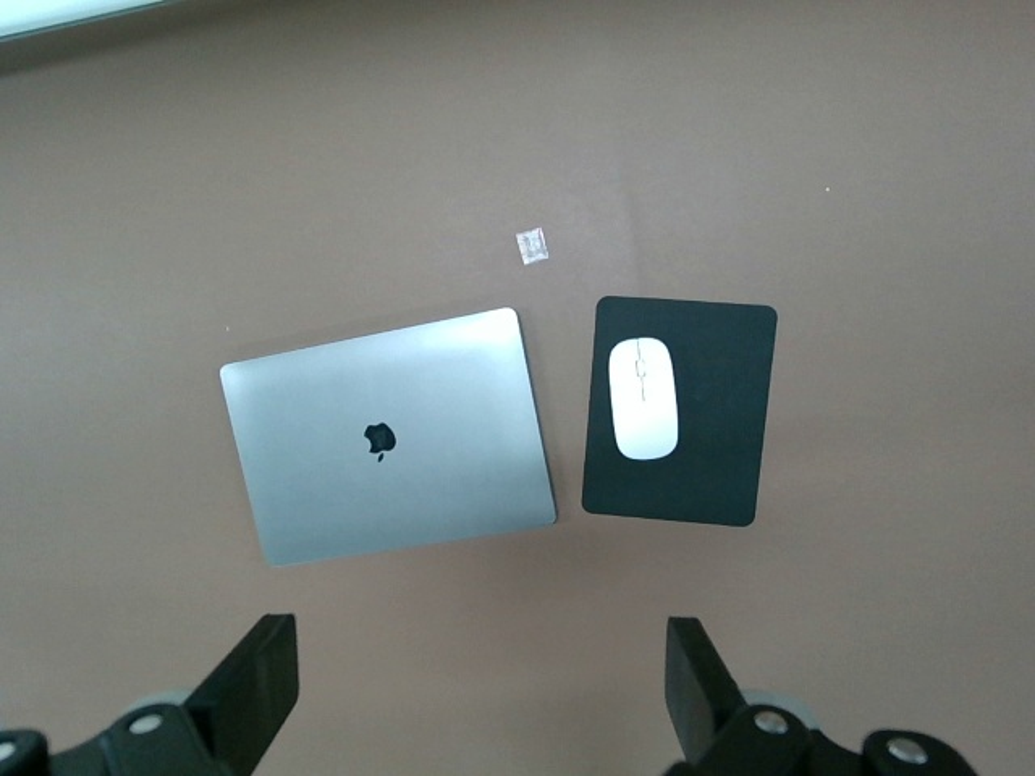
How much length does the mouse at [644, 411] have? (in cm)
That's around 11.5 centimetres.
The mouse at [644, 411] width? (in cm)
5.8 centimetres
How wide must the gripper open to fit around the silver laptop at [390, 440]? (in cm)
Just about 20.7 centimetres.
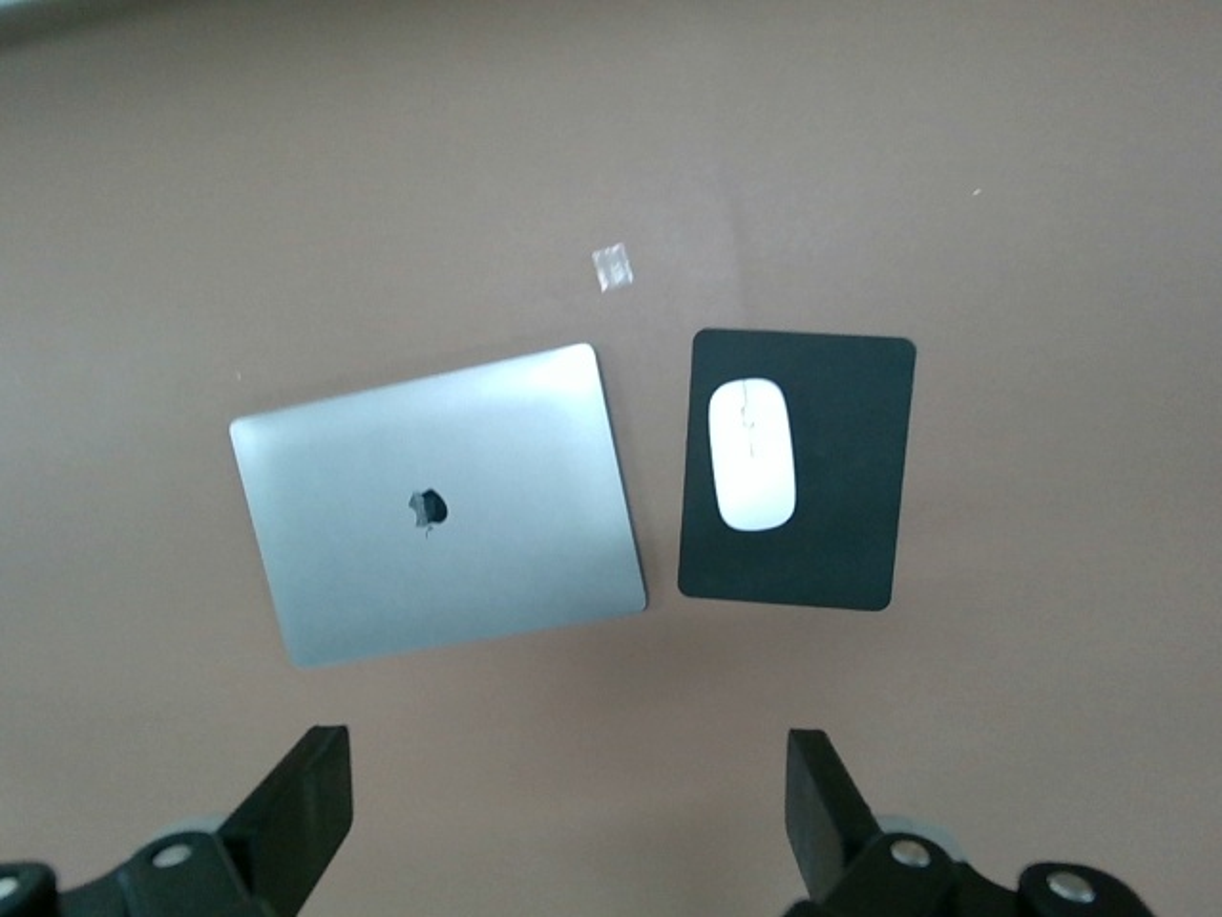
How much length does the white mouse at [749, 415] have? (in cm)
That's around 11.5 centimetres.
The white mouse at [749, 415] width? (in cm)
5.8 centimetres
